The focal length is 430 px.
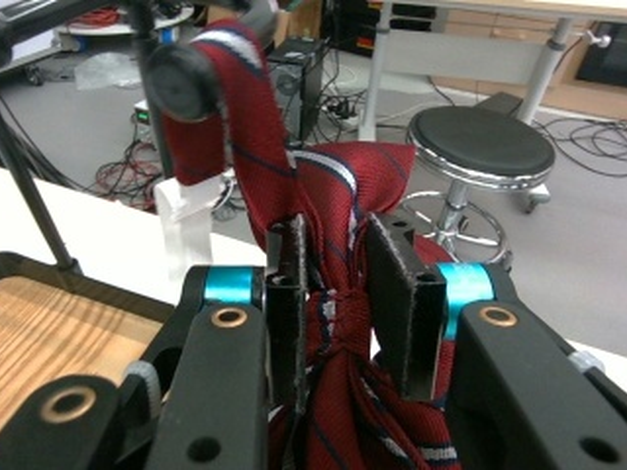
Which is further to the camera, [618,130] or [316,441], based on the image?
[618,130]

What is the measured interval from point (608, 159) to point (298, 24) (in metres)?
1.573

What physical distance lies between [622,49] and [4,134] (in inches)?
97.43

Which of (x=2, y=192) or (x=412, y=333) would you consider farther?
(x=2, y=192)

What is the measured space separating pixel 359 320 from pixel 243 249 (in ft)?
0.722

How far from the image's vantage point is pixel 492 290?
3.16 inches

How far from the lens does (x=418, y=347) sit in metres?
0.080

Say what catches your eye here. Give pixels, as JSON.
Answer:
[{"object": "clear plastic block", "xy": [189, 230]}, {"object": "black rack bar", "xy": [181, 83]}, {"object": "dark red striped tie", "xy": [337, 196]}]

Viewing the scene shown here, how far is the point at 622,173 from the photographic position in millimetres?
1756

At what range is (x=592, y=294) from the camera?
1.235 m

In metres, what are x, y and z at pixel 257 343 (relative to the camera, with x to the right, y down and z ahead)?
(-0.008, 0.016, 0.061)

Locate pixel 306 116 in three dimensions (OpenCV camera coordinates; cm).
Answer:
(-2.9, -45.8, 164.7)

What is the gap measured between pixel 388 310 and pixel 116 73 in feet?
7.830

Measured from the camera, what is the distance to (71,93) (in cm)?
195.3

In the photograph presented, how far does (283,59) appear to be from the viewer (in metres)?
1.492

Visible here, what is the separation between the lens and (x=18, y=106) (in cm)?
181.4

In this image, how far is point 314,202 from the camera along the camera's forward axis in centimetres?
11.2

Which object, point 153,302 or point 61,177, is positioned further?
point 61,177
